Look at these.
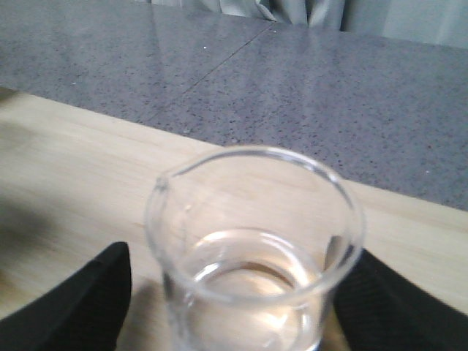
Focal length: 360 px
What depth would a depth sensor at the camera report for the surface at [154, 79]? About 32.7 centimeters.
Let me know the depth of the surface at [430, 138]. About 25.6 centimeters.
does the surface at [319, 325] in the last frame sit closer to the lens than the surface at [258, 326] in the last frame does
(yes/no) No.
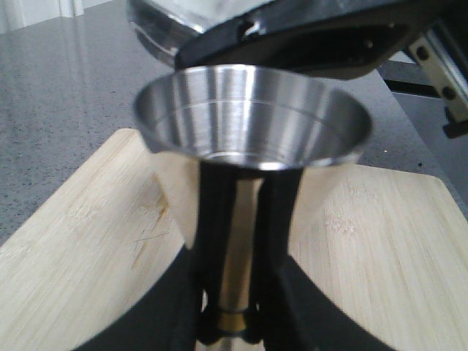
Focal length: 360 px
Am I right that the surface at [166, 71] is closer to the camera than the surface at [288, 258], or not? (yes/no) No.
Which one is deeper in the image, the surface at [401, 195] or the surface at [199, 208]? The surface at [401, 195].
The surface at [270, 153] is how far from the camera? About 9.4 centimeters.
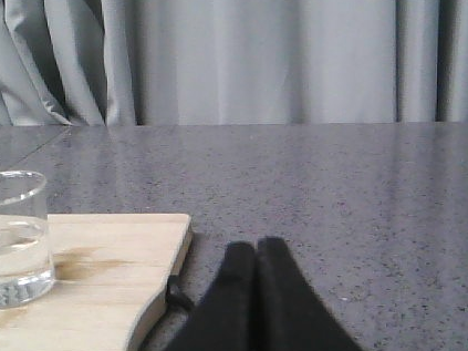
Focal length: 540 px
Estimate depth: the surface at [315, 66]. About 69.6 centimeters.
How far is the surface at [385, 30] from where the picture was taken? About 65.9 centimeters.
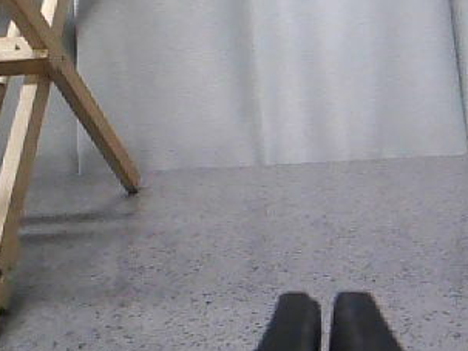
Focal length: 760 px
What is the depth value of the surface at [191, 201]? About 64.1 centimeters.
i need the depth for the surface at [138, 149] About 74.5 centimeters.
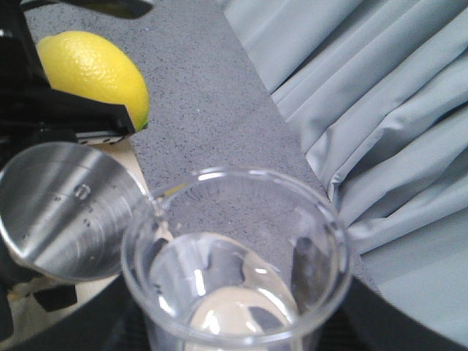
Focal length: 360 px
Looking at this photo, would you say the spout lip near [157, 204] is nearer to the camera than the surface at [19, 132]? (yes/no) Yes.
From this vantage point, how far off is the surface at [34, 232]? About 11.5 centimeters.
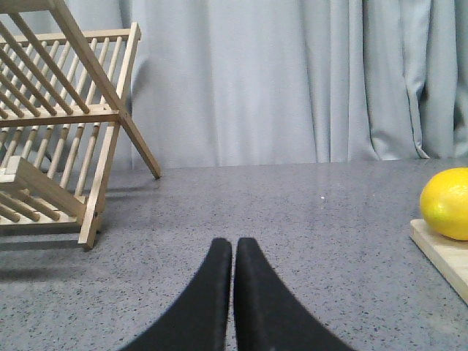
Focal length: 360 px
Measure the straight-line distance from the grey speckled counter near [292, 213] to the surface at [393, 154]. About 33.6 centimeters.
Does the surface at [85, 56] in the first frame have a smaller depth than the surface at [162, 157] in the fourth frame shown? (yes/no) Yes.
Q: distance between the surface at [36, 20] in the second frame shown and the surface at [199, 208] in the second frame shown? About 76.5 centimeters.
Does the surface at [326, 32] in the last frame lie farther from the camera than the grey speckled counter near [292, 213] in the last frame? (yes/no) Yes.
